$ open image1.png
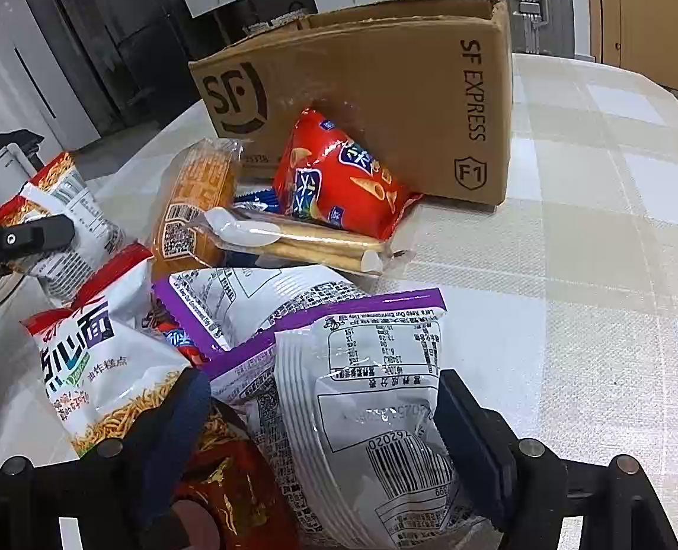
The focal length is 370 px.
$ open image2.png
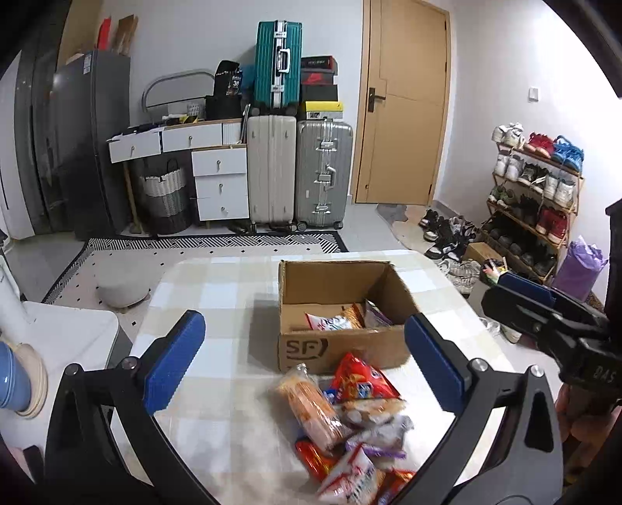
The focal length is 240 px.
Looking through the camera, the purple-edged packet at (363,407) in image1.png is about nine centimetres away.
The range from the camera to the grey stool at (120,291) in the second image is one hundred twenty-four centimetres.
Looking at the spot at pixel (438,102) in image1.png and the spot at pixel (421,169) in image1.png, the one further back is the spot at pixel (421,169) in image1.png.
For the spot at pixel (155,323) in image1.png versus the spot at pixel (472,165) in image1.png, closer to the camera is the spot at pixel (155,323) in image1.png.
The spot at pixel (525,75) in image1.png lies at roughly thirty-four centimetres from the camera.
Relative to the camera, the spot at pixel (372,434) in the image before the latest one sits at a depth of nine centimetres.
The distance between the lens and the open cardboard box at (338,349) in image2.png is thirty-five centimetres.
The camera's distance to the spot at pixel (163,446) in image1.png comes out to seven centimetres.
